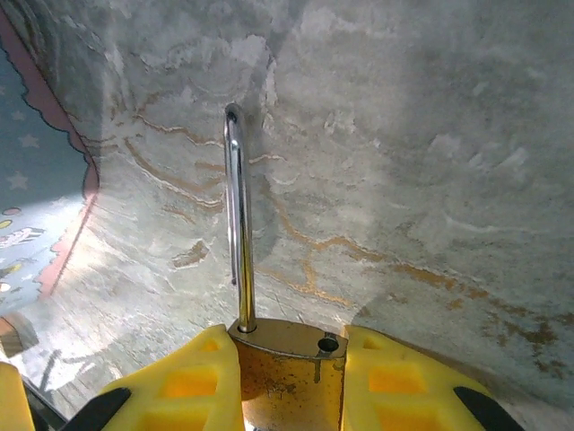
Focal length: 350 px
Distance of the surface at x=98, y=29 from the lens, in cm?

12.0cm

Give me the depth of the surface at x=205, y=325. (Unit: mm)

136mm

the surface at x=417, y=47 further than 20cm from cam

Nope

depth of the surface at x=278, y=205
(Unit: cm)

9.5cm

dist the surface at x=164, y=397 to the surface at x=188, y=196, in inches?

2.7in

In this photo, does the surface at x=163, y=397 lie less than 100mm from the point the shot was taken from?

Yep

